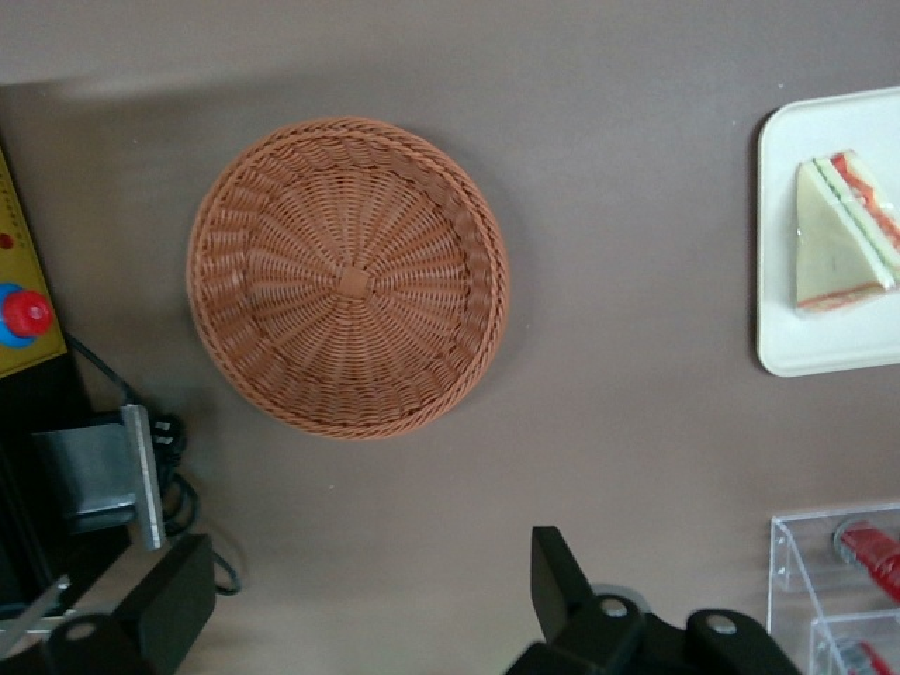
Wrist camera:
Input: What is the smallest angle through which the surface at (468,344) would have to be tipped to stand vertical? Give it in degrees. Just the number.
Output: 34
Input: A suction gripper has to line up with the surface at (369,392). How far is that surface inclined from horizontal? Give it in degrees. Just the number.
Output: 40
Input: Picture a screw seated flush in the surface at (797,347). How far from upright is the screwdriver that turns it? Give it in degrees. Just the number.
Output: 1
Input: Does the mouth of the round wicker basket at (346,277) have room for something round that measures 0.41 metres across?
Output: no
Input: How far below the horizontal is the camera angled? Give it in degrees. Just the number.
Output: 76
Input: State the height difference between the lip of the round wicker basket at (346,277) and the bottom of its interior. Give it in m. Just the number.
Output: 0.04
